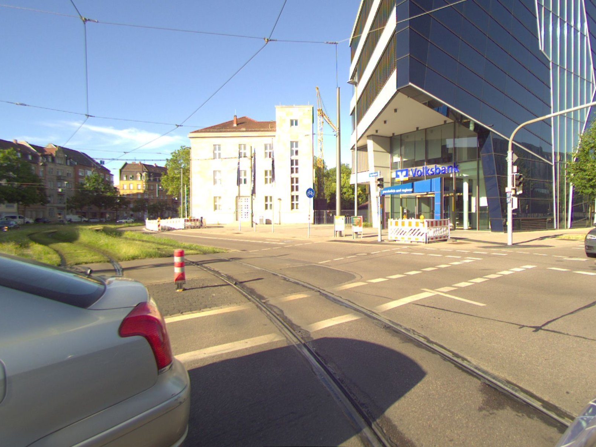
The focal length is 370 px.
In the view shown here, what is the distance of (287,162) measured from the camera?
163 feet

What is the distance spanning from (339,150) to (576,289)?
1706 cm

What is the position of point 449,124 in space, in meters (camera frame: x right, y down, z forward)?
(12.42, -7.82, 30.06)

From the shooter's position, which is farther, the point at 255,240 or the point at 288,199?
the point at 288,199

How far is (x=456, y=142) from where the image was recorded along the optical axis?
28626 millimetres

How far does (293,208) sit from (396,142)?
754 inches

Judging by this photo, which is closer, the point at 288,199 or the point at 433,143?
the point at 433,143

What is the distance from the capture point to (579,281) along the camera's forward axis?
7300 millimetres

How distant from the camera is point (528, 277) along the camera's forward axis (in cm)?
784

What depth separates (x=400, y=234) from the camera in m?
18.0

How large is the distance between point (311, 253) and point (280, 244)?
4542 millimetres

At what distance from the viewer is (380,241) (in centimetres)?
1735

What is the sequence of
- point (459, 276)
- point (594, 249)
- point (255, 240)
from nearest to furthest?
point (459, 276)
point (594, 249)
point (255, 240)

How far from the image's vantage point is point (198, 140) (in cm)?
5163

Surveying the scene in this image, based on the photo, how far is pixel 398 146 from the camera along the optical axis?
33928 mm

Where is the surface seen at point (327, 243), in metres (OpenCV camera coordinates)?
(1.39, 0.92, 17.54)

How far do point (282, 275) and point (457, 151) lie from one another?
81.8 feet

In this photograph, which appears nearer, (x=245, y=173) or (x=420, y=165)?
(x=420, y=165)

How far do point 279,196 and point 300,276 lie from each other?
41.4 meters

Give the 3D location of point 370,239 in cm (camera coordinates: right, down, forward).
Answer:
(368, 78, 1878)

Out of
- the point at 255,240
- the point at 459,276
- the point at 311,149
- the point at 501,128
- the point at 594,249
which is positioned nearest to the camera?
the point at 459,276

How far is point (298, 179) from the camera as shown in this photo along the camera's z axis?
163 feet

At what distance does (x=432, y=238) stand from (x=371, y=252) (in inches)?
284
